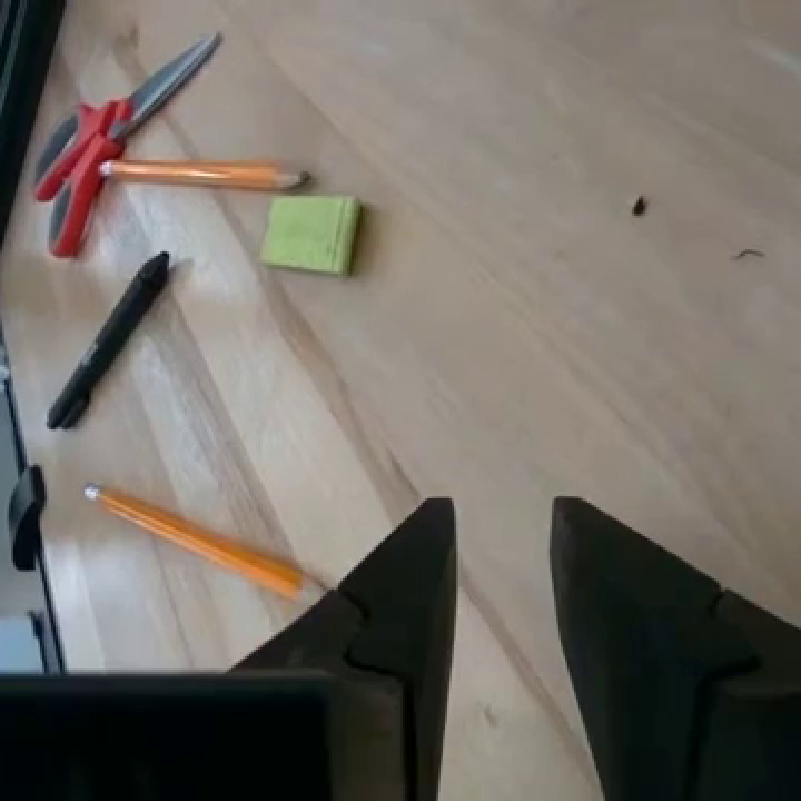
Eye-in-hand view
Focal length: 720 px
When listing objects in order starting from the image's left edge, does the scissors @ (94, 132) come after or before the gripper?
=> before
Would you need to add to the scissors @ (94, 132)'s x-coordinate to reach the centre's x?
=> yes
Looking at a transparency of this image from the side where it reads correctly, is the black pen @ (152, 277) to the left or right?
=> left
